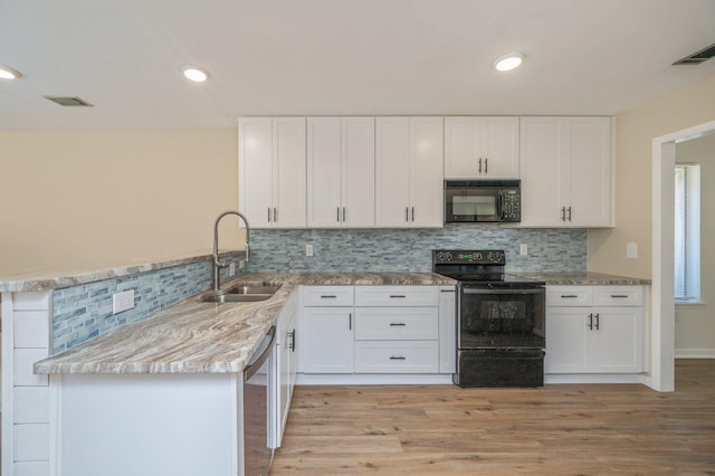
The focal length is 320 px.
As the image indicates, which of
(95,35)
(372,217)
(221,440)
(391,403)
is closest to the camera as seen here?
(221,440)

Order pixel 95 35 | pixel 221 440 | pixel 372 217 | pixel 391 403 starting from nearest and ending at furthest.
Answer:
pixel 221 440, pixel 95 35, pixel 391 403, pixel 372 217

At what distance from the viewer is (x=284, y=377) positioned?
194 centimetres

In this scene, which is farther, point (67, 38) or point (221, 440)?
point (67, 38)

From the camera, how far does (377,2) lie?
4.99 ft

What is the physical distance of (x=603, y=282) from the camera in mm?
2676

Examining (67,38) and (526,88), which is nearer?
(67,38)

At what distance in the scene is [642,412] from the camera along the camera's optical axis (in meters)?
2.29

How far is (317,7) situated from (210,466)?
6.29 feet

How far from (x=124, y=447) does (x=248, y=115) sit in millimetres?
2639

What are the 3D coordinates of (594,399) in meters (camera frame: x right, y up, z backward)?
(1.82, -1.24, -2.48)

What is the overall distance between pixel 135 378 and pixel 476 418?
2.08m

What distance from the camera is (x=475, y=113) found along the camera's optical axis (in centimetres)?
292

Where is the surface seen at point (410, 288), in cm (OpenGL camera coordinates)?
(45, -43, -271)

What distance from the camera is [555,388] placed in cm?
265

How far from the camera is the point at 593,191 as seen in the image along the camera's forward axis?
2.99 m

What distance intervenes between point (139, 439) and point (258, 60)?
2011mm

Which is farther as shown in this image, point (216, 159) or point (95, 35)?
point (216, 159)

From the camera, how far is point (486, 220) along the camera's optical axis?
294 cm

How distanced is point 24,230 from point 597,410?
211 inches

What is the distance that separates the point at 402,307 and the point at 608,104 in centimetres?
244

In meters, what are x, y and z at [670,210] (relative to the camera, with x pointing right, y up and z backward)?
(2.50, 0.22, -2.57)

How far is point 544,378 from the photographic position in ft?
8.88
